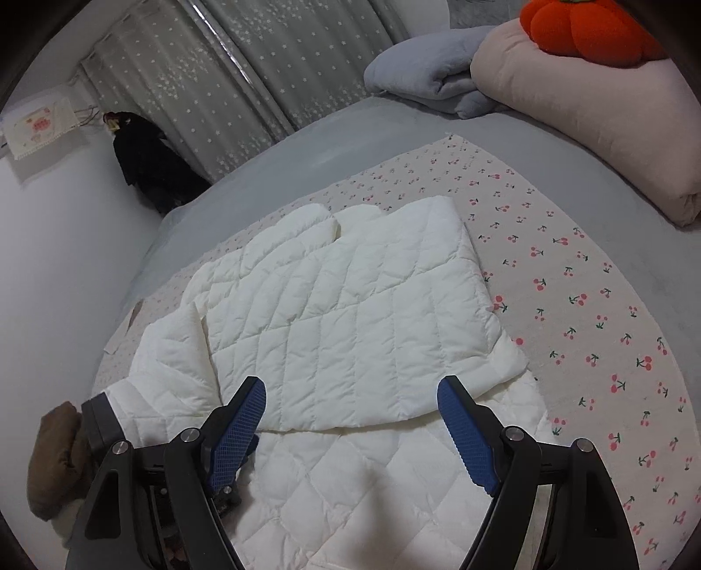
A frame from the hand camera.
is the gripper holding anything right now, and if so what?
nothing, its jaws are open

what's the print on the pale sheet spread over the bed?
it has little red cherries with green stems scattered all over it.

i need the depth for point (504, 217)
About 9.9 inches.

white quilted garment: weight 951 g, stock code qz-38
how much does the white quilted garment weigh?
951 g

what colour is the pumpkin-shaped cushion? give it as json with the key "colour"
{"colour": "orange"}

